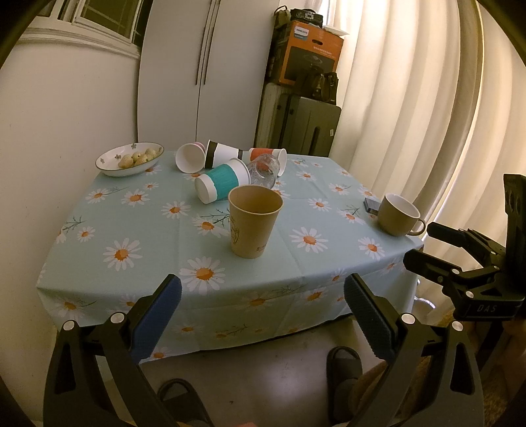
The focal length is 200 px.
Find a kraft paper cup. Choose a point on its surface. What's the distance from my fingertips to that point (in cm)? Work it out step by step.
Where the fingertips would meet: at (263, 272), depth ≈ 13.1 cm
Kraft paper cup: at (254, 205), depth ≈ 29.0 cm
Ahead = object depth - fingertip depth = 29.0 - 13.1 = 15.9 cm
Right of the fingertips ≈ -1.3 cm
Down from the fingertips ≈ -5.5 cm
Straight-line distance = sqrt(ahead^2 + right^2 + down^2) = sqrt(15.9^2 + (-1.3)^2 + (-5.5)^2) = 16.9 cm
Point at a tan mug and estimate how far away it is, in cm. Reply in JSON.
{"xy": [398, 215], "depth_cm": 35.9}
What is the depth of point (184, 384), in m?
0.388
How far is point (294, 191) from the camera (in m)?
0.478
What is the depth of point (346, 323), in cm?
63.9
